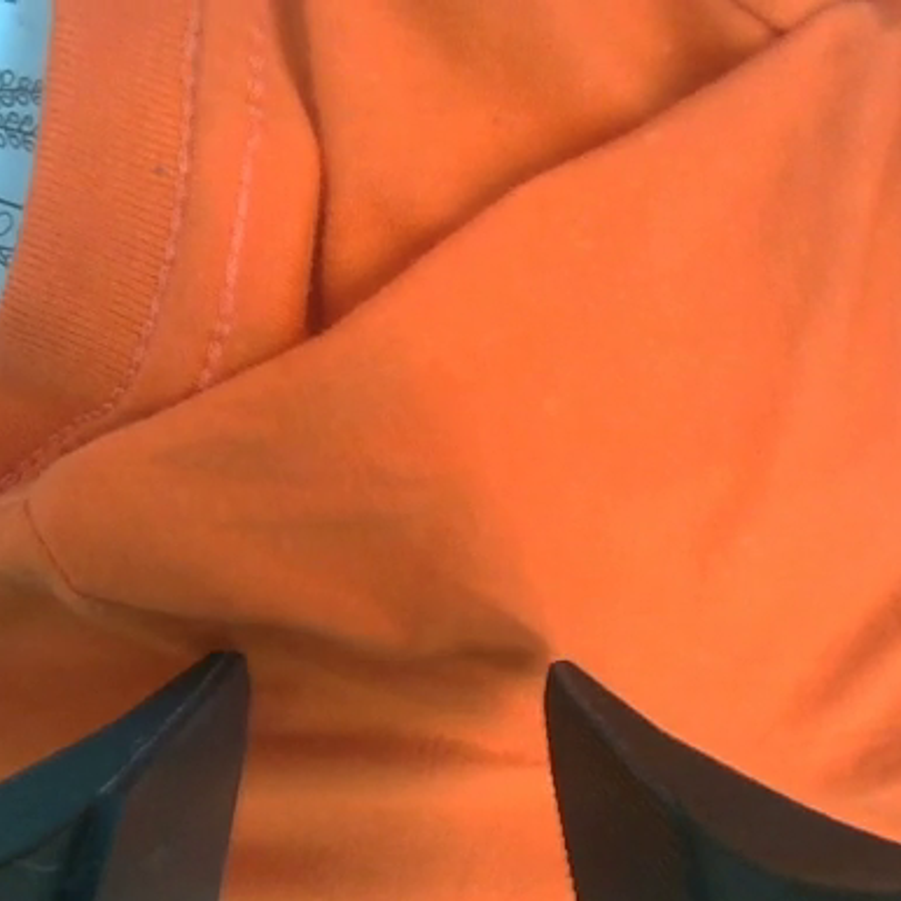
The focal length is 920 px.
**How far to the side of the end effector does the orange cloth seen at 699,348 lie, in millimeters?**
Right 47 mm

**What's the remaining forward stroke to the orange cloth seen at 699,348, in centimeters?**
About 3 cm

